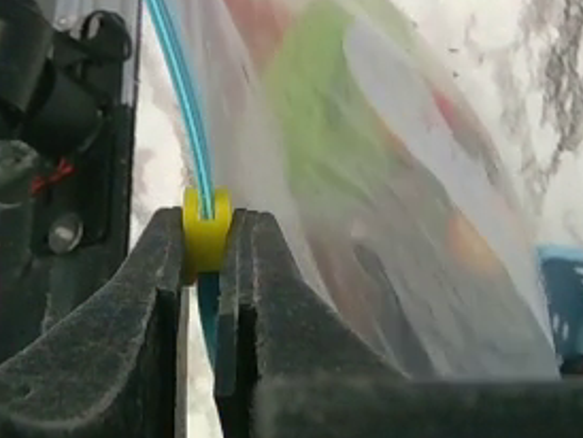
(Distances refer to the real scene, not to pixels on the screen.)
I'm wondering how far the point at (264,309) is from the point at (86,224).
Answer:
about 0.517m
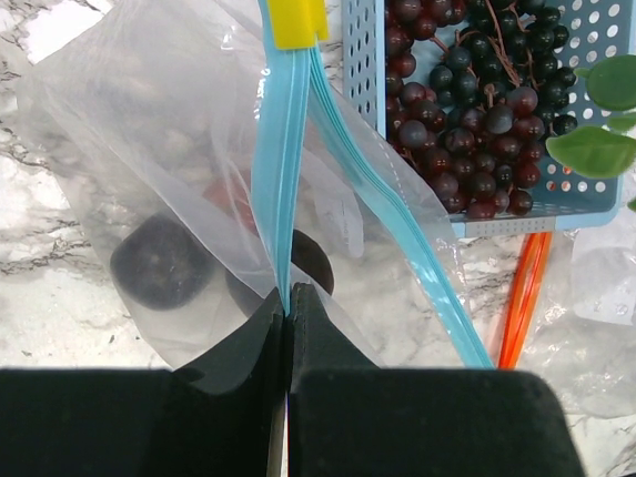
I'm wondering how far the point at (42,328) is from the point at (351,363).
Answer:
about 0.301m
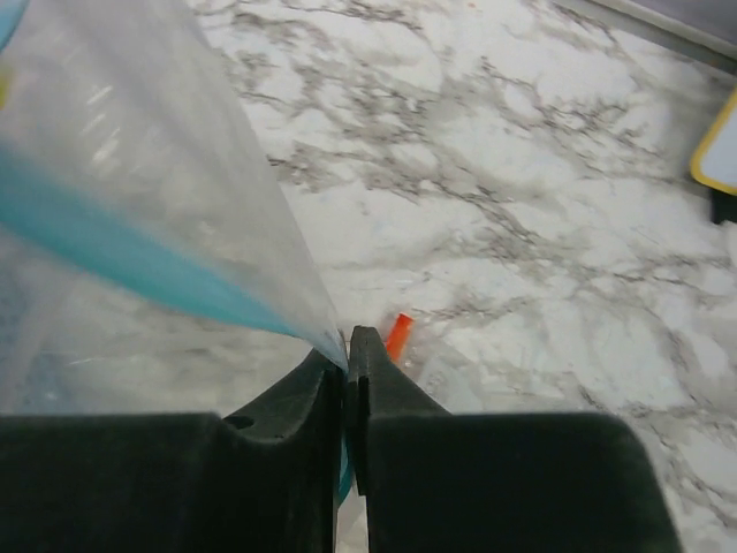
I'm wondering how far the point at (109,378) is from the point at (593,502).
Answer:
about 0.387m
